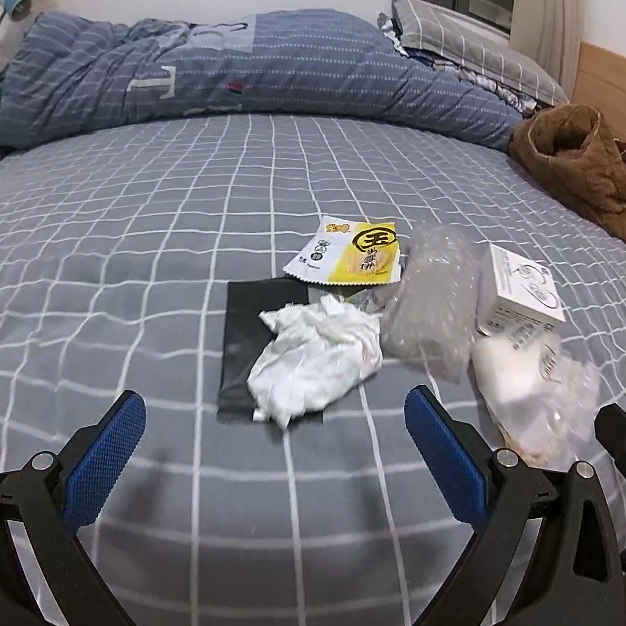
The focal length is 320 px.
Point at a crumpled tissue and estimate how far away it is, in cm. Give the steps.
Pixel: (319, 350)
Opposite edges: (248, 376), (379, 343)
Size in the image = √((379 − 248)² + (376 − 343)²) = 135 px
Real size ≈ 7.7 cm
Depth = focal length × real size ÷ size in the image = 320 × 7.7 ÷ 135 = 18.3 cm
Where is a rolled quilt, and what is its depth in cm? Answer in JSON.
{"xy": [250, 77], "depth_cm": 59.4}
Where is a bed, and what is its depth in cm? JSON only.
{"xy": [119, 255], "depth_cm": 26.5}
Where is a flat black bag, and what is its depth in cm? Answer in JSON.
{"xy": [240, 318], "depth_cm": 21.4}
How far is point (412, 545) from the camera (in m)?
0.116
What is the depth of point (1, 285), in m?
0.238
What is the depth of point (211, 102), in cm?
64.6
